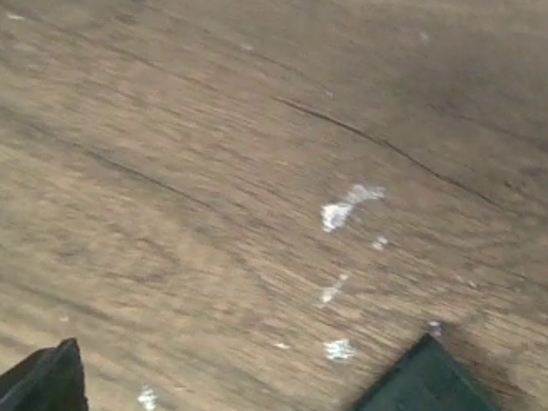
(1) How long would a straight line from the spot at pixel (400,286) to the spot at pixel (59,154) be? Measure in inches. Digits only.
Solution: 5.2
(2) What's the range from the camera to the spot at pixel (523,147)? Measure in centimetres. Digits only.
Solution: 21.0
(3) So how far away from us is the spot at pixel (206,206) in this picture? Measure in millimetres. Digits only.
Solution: 228
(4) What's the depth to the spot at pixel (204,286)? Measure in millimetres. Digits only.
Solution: 222
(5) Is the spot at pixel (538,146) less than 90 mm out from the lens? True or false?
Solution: False.
